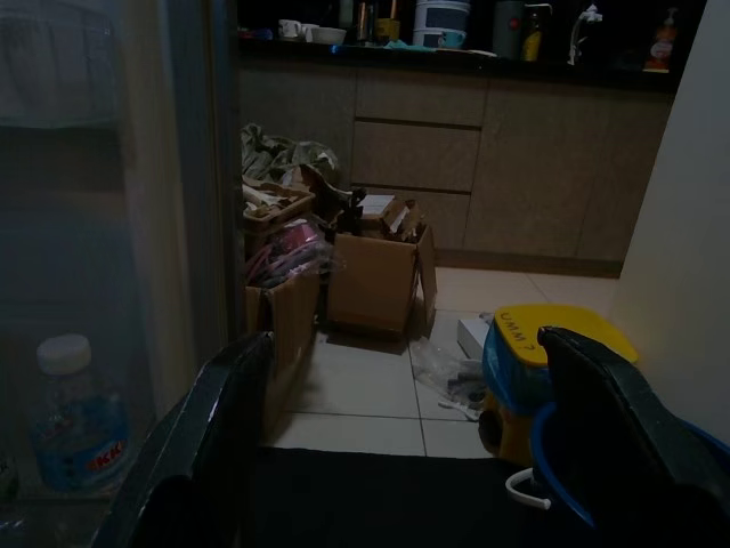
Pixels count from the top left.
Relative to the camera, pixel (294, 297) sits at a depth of 87.3 cm.
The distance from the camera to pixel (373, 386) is 101.0 cm.
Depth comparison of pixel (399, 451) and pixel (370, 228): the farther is pixel (370, 228).
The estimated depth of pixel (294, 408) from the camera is 94.8 cm.
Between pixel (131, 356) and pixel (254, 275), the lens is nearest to pixel (131, 356).
